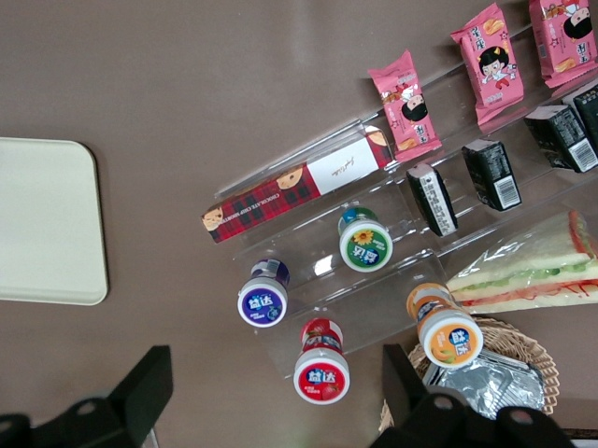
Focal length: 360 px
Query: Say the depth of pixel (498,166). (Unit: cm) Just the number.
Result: 37.6
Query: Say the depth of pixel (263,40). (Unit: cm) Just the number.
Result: 48.7
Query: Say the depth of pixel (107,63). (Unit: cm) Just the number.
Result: 50.3
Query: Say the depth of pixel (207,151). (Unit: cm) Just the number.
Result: 52.8
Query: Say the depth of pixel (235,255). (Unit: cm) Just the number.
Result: 56.3
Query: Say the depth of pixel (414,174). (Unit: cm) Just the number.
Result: 40.1
